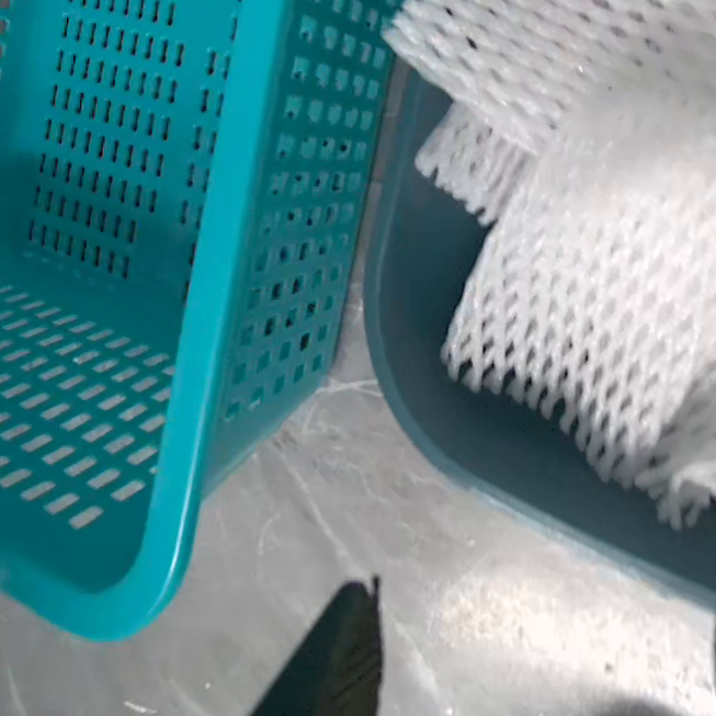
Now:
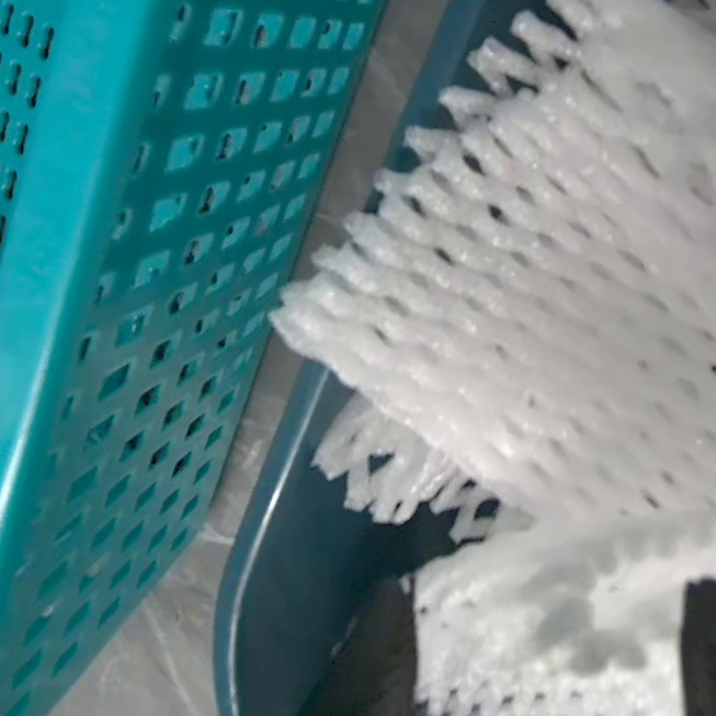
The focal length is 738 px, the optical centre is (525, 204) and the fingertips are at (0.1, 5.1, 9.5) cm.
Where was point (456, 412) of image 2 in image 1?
[497, 86]
